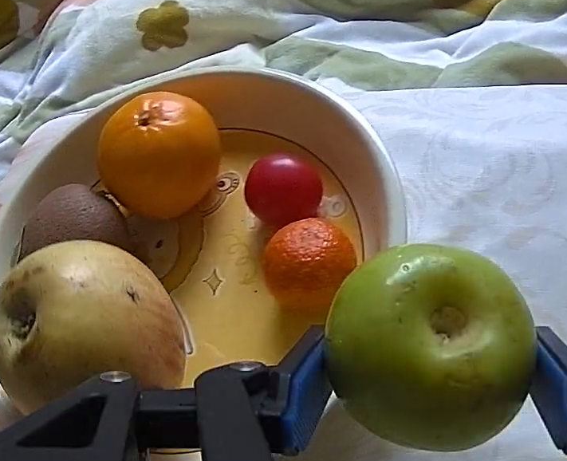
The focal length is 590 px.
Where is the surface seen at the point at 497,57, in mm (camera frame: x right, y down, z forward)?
(169, -141, 444)

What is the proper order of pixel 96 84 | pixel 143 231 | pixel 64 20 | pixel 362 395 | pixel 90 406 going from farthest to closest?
pixel 64 20, pixel 96 84, pixel 143 231, pixel 362 395, pixel 90 406

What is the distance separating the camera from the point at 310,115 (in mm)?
262

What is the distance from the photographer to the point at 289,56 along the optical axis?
0.61 metres

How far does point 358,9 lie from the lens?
2.010 ft

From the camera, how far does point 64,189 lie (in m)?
0.25

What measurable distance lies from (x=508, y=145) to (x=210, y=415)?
21.3 cm

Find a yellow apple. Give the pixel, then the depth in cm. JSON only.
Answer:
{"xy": [88, 325], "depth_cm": 17.0}

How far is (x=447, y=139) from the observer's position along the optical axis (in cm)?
26.5

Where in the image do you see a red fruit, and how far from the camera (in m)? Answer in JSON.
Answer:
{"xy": [284, 188], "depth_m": 0.239}

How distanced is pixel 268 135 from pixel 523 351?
19.5cm

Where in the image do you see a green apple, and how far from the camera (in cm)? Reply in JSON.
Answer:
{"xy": [431, 345], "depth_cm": 10.9}

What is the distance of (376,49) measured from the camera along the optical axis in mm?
579

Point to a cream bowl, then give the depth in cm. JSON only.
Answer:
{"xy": [376, 162], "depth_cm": 22.7}

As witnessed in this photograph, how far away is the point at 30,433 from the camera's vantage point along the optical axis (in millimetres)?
80

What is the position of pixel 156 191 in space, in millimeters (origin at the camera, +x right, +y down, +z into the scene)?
(-54, -16, 249)

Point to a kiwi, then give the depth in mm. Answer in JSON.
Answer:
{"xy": [74, 218], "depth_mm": 238}

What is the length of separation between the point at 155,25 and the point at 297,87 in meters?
0.44

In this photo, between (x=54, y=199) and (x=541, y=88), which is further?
(x=541, y=88)

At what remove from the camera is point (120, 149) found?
0.25 metres

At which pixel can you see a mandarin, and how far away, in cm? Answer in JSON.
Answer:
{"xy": [309, 264], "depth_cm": 21.1}

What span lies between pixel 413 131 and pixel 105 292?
0.16 m

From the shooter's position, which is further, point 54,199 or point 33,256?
point 54,199
